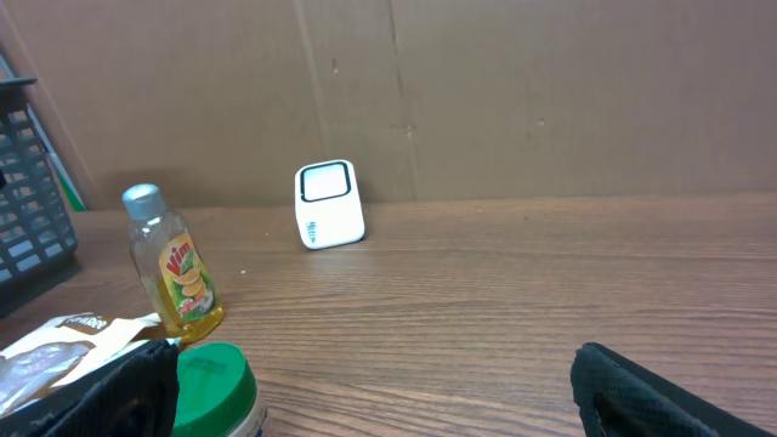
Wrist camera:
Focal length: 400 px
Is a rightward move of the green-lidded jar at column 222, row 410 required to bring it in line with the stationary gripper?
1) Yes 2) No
1
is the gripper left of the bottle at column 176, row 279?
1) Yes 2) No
2
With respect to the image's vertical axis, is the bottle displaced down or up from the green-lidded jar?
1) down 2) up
2
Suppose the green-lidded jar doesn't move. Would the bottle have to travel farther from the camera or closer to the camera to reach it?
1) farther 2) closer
2
